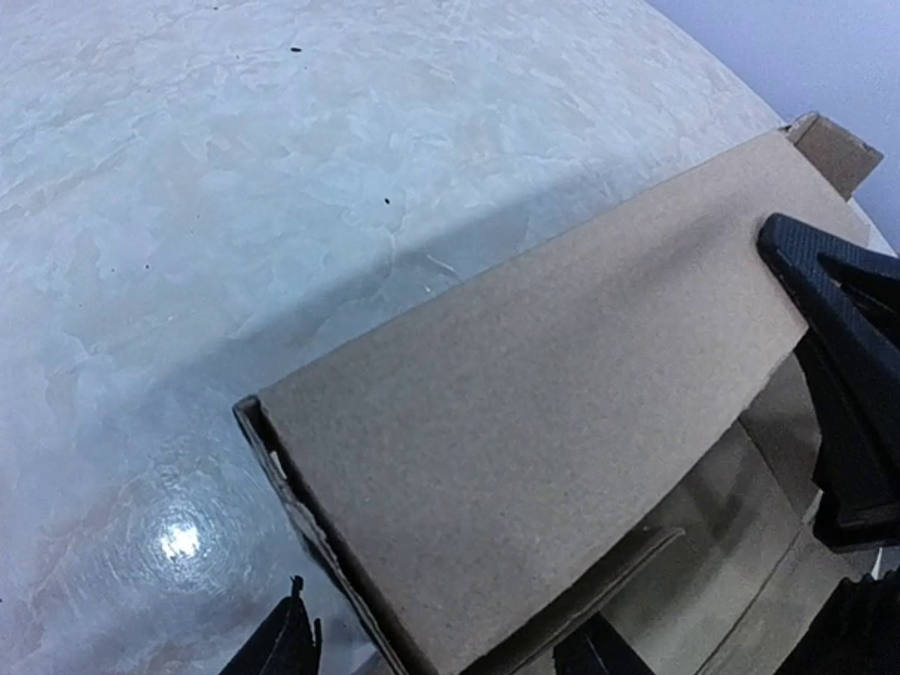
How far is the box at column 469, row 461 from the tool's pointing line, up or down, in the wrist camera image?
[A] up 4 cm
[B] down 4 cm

A

